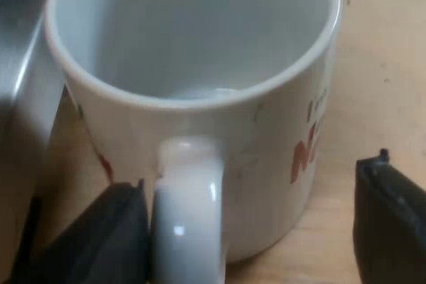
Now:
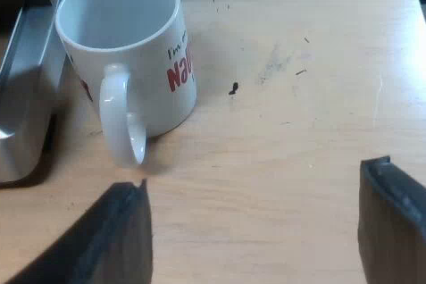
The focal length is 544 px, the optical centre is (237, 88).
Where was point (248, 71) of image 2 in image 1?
[405, 128]
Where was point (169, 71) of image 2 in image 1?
[298, 145]
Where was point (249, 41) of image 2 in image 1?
[395, 67]
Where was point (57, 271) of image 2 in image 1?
on the gripper
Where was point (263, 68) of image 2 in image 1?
out of view
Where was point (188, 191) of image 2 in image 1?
out of view
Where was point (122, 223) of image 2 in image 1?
on the gripper
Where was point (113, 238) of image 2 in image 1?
on the gripper
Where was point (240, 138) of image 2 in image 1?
hidden
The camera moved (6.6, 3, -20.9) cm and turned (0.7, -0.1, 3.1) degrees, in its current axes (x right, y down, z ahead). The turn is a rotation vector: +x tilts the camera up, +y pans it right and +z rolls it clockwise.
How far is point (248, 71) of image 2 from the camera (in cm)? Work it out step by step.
Match in image 1: (405, 128)
Lens distortion: small
With the camera's turn undone = (405, 128) rotated by (-0.7, 0.1, -3.1) degrees = (408, 126)
Shift in x = 408 − 248 = 160 px
Pixels from centre = 408 − 237 = 171 px
Depth = (focal length × move right − pixels from centre × move ahead) / shift = (544 × 6.6 − 171 × (-20.9)) / 160 = (3590.4 − (-3573.9)) / 160 = 7164.3 / 160 = 44.8 cm
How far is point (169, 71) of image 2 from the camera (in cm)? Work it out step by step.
Match in image 1: (298, 145)
Lens distortion: small
With the camera's turn undone = (298, 145) rotated by (-0.7, 0.1, -3.1) degrees = (302, 148)
Shift in x = 302 − 169 = 133 px
Pixels from centre = 302 − 237 = 65 px
Depth = (focal length × move right − pixels from centre × move ahead) / shift = (544 × 6.6 − 65 × (-20.9)) / 133 = (3590.4 − (-1358.5)) / 133 = 4948.9 / 133 = 37.2 cm
